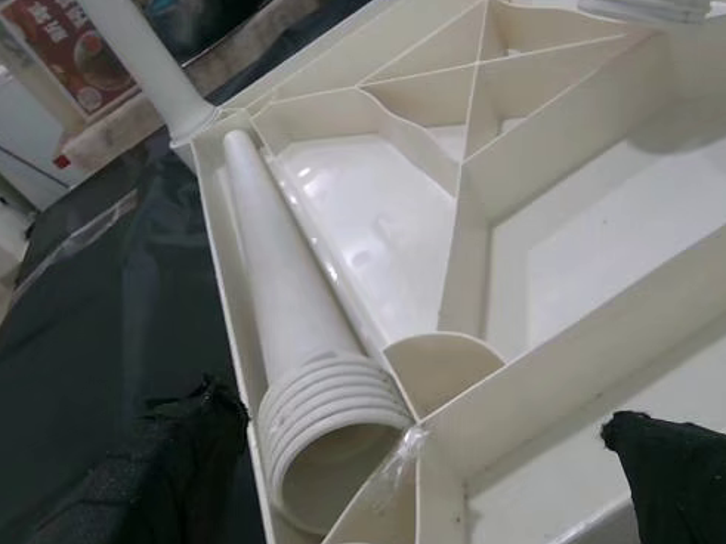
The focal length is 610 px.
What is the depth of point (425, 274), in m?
0.260
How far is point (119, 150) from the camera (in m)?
0.978
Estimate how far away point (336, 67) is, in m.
0.488
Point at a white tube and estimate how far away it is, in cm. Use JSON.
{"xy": [119, 19], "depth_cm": 46.0}
